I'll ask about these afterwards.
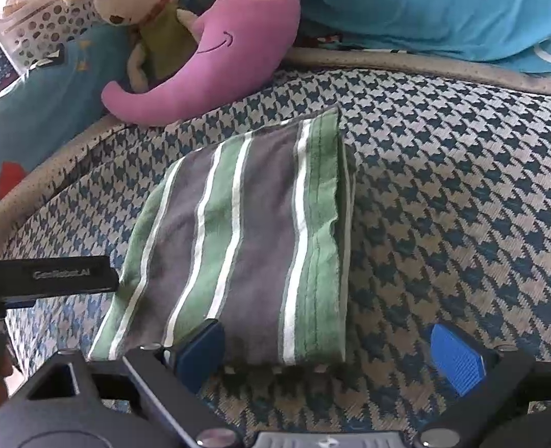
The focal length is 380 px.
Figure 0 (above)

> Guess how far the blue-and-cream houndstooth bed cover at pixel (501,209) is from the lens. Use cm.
21.6 centimeters
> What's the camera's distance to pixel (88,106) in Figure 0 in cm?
48.9 centimeters
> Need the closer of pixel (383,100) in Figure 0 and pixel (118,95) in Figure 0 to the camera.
pixel (383,100) in Figure 0
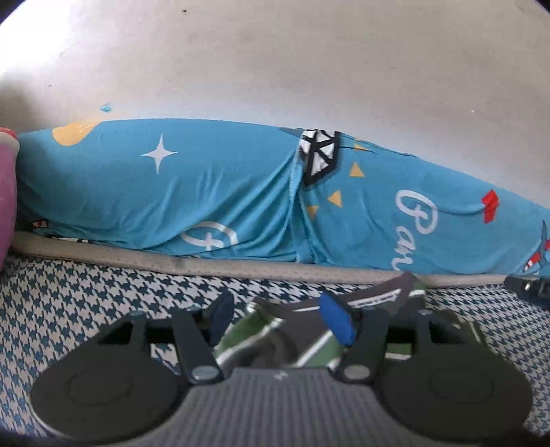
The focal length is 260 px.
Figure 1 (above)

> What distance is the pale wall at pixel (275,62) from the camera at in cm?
30.9 centimeters
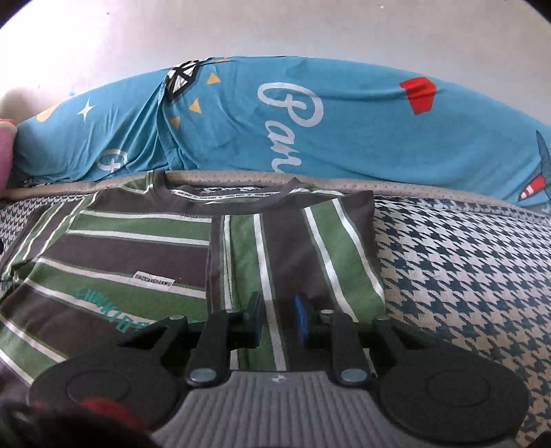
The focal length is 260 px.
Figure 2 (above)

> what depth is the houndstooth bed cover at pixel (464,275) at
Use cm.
18.0 centimeters
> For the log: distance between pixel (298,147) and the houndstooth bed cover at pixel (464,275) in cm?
23.8 centimeters
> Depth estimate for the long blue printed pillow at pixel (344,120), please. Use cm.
28.9 centimeters
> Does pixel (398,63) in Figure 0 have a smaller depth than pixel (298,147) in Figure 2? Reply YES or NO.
NO
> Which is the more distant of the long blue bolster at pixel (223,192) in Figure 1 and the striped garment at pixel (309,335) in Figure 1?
the long blue bolster
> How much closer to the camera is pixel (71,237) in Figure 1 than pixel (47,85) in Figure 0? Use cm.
14.8 centimeters
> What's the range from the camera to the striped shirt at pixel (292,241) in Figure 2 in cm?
21.1 centimeters
